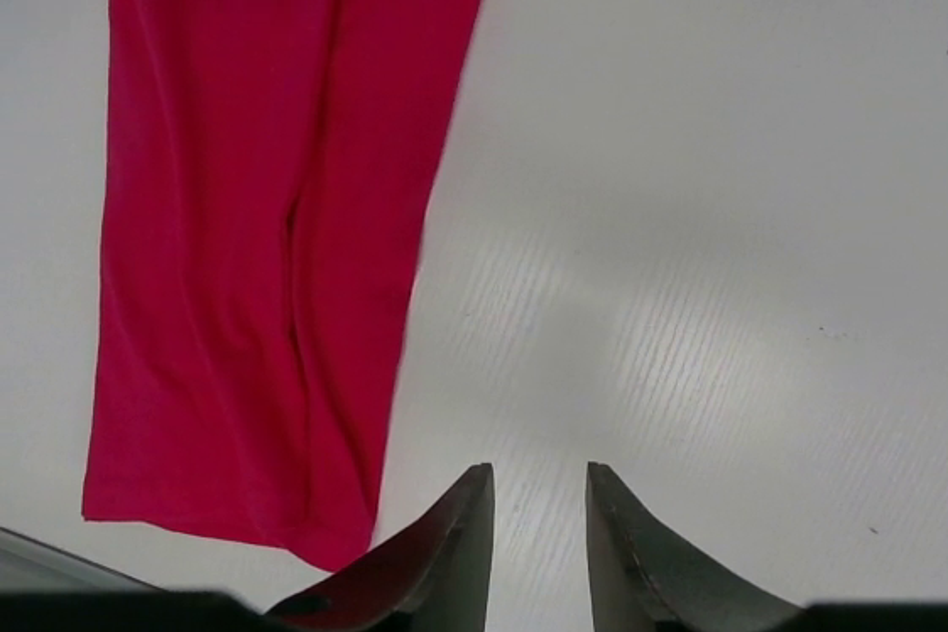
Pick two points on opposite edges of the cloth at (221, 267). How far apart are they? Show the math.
Actual size: about 16.1 cm
Edge pixels: (102, 261), (413, 278)
Apparent size = sqrt((413 - 102)^2 + (278 - 261)^2) = 311 px
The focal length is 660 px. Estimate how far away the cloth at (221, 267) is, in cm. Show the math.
Distance from the camera = focal length * actual size / apparent size = 660 * 16.1 / 311 = 34.2 cm
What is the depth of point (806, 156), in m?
0.336
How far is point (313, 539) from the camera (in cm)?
35.7
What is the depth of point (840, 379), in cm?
34.0
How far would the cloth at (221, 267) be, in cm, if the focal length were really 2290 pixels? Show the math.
Distance from the camera = focal length * actual size / apparent size = 2290 * 16.1 / 311 = 118.5 cm
